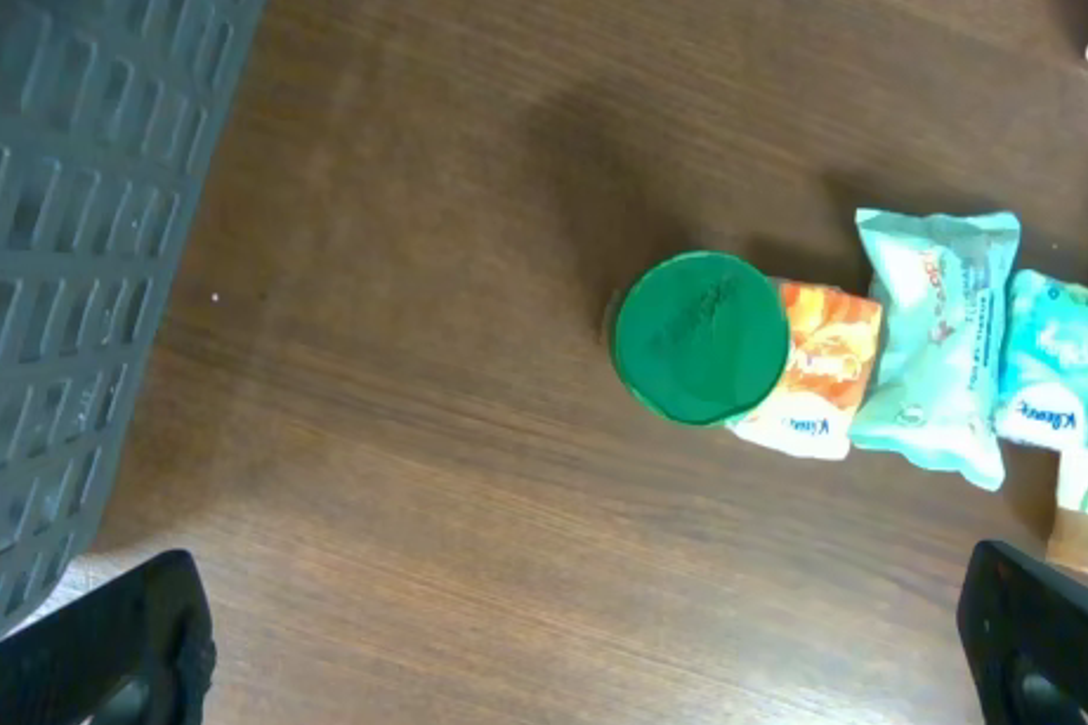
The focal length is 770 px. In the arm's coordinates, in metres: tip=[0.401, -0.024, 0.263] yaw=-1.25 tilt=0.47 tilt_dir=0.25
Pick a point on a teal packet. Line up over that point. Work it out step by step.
Teal packet: at (942, 256)
Where the gripper would land: (566, 395)
Error right in the picture ≈ 0.164 m
Error up in the picture ≈ 0.067 m
Picture right, in the arm's axes = (cos(yaw), sin(yaw)) = (cos(-1.25), sin(-1.25)) = (0.315, -0.949)
Picture up, in the arm's axes = (-sin(yaw), cos(yaw)) = (0.949, 0.315)
Move = error right × picture right + error up × picture up = 0.164 × (0.315, -0.949) + 0.067 × (0.949, 0.315) = (0.115, -0.135) m
Goal = tip + move = (0.401, -0.024) + (0.115, -0.135) = (0.516, -0.159) m
Length of the move = √(0.115² + (-0.135)²) = 0.177 m
Lined up before the move (within 0.02 m)? 0.177 ≥ 0.02, so no
